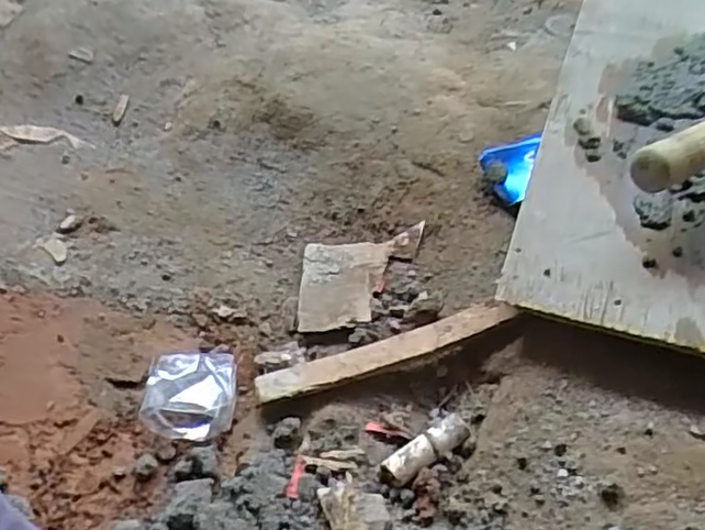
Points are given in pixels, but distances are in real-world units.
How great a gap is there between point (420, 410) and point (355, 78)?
1.111 ft

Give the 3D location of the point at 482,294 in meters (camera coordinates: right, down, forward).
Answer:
(0.101, 0.023, 0.555)

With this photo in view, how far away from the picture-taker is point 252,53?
2.457 feet

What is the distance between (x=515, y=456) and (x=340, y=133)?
332 mm

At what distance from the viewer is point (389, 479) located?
471 millimetres

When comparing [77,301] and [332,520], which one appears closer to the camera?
[332,520]

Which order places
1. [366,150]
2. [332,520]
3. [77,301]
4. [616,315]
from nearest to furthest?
1. [332,520]
2. [616,315]
3. [77,301]
4. [366,150]

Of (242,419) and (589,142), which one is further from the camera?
(589,142)

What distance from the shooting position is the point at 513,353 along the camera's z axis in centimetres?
50.7

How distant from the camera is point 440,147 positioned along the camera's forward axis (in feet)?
2.05

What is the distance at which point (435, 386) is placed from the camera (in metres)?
0.53

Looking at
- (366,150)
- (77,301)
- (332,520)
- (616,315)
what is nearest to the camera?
(332,520)

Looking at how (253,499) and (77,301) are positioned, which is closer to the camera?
(253,499)

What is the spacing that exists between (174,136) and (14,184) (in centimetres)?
15.2

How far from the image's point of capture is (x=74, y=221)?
25.15 inches

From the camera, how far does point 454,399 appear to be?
1.700ft

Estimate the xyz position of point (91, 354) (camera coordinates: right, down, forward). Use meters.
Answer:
(-0.202, 0.069, 0.554)

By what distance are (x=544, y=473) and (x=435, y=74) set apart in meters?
0.40

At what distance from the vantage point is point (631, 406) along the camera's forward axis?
47.5 centimetres

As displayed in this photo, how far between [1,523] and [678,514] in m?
0.37

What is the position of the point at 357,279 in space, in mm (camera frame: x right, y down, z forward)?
(4, 12, 583)

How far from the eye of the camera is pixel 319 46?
71.8 centimetres

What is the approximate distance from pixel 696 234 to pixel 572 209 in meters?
0.09
